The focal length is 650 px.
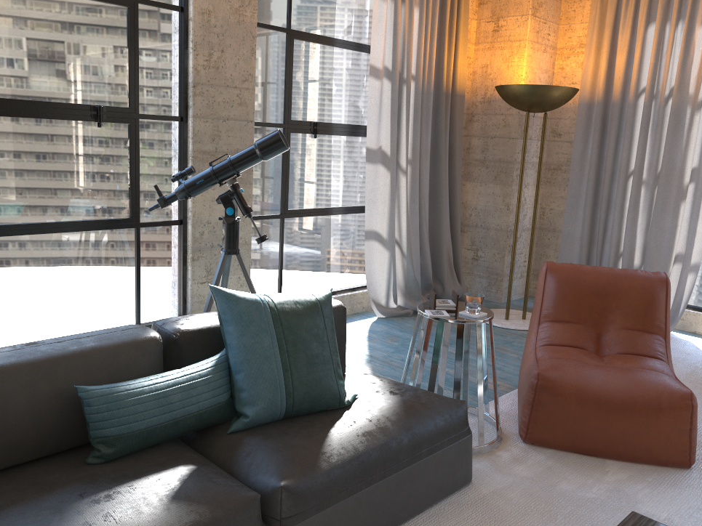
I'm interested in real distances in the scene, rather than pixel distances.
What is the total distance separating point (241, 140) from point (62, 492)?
2736mm

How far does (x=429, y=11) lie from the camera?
4947 millimetres

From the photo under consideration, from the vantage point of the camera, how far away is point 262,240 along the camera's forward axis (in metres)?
3.41

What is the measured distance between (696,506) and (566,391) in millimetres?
664

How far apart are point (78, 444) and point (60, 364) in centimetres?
28

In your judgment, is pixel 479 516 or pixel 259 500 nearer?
pixel 259 500

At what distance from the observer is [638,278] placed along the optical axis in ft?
11.2

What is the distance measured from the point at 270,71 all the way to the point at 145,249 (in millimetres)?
1438

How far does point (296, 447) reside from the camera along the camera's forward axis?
6.87 ft

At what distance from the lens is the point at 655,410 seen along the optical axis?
285cm

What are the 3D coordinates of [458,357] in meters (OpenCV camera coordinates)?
(0.48, 0.42, 2.88)

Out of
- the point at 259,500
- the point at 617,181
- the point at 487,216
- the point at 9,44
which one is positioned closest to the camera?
the point at 259,500

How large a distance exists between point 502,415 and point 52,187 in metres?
2.64

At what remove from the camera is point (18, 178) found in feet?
10.8

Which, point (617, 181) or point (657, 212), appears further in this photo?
point (617, 181)

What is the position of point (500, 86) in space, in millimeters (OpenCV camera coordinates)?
(1110, -1312, 4765)

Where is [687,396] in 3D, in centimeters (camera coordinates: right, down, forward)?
(148, 59, 284)

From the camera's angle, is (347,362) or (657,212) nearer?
(347,362)

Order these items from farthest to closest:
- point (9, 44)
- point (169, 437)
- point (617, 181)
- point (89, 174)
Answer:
point (617, 181), point (89, 174), point (9, 44), point (169, 437)

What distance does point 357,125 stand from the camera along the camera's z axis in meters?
4.91

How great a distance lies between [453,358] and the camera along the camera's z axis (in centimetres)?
421

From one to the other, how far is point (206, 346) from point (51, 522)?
823mm

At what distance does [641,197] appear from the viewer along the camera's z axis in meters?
5.07
